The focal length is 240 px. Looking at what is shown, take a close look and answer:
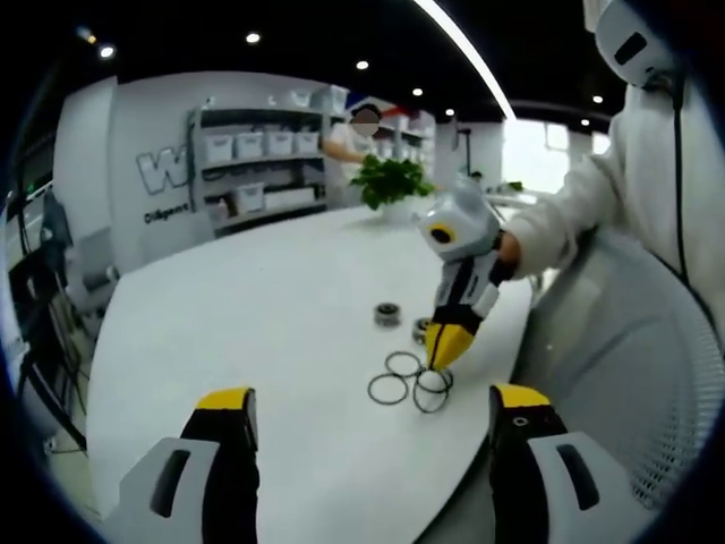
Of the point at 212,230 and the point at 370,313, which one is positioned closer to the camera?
the point at 370,313

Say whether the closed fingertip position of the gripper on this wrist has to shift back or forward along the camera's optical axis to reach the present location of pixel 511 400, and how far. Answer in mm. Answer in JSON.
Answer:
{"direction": "back", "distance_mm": 35}

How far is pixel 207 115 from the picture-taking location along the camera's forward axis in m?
1.471

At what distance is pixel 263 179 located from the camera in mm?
2545

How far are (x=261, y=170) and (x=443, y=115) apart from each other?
444.4 cm

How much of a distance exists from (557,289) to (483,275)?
0.235m

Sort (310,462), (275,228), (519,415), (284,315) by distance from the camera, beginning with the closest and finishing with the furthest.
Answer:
(519,415)
(310,462)
(284,315)
(275,228)

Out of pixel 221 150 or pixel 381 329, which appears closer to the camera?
pixel 381 329

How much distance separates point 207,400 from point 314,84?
377.4cm

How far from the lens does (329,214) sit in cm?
132.2

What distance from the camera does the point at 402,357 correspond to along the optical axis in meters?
0.290

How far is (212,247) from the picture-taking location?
32.82 inches

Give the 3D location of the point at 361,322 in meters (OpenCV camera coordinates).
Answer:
(-0.011, 0.070, 0.366)

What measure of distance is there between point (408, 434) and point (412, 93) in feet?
17.028

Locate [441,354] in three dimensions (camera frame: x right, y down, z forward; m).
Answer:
(0.067, 0.072, 0.210)

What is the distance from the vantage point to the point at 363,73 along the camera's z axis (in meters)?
2.941

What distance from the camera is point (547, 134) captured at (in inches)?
132.39

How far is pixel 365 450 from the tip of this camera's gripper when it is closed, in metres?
0.114

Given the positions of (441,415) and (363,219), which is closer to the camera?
(441,415)

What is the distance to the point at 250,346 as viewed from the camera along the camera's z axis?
0.308 meters

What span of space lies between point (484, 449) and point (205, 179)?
291.0 centimetres

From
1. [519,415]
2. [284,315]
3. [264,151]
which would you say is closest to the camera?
[519,415]

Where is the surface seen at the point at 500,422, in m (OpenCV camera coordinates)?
(0.053, 0.058, 0.073)

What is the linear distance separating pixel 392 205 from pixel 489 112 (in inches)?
208.51

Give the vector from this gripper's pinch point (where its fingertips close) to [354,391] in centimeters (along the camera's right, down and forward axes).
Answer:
(-2.0, 6.7, 12.7)

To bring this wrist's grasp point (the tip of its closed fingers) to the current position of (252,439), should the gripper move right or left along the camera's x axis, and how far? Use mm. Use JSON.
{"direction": "left", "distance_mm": 50}

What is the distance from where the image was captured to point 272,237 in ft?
2.978
